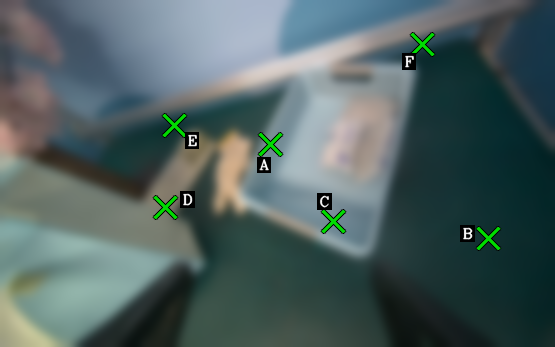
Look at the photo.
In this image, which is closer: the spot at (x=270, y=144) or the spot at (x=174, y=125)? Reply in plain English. When the spot at (x=270, y=144) and the spot at (x=174, y=125) are compared by distance to the camera, the closer is the spot at (x=270, y=144).
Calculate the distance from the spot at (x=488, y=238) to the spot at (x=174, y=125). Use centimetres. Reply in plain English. The direct distance between the spot at (x=488, y=238) and the spot at (x=174, y=125) works out to 77.4 centimetres.
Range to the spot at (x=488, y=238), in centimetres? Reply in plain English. The spot at (x=488, y=238) lies at roughly 25.6 centimetres from the camera.
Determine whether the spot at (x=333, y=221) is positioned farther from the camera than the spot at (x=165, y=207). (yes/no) no
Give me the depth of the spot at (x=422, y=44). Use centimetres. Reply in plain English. The depth of the spot at (x=422, y=44) is 43.7 centimetres.
